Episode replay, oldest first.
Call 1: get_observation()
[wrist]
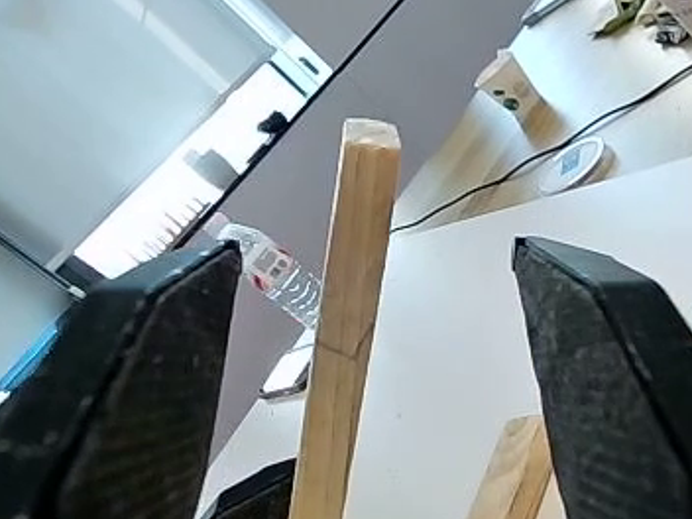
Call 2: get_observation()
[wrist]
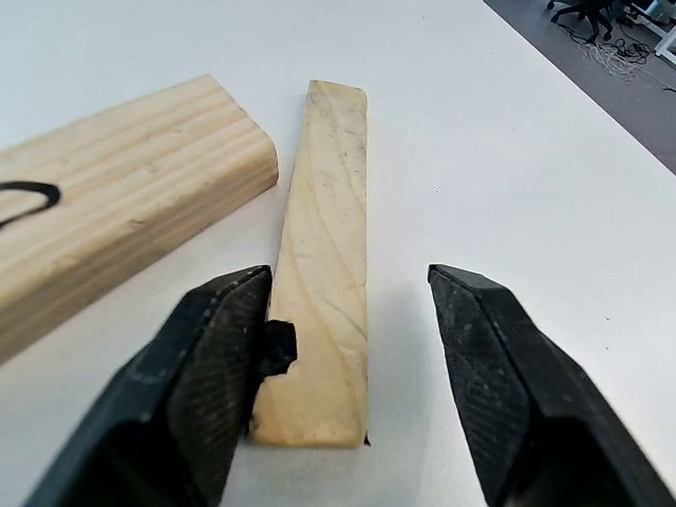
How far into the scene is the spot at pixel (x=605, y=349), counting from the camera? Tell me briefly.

The depth is 12.2 centimetres.

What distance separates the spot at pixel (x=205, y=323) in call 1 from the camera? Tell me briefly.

Close to 8.5 centimetres.

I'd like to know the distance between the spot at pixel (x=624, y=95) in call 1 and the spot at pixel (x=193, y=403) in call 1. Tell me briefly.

Best guess: 70.2 centimetres.

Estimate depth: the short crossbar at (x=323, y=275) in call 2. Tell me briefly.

It's about 9.9 centimetres away.

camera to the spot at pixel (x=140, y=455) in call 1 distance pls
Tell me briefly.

Depth: 6.7 centimetres.

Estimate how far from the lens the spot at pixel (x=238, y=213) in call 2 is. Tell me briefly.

Approximately 12.7 centimetres.

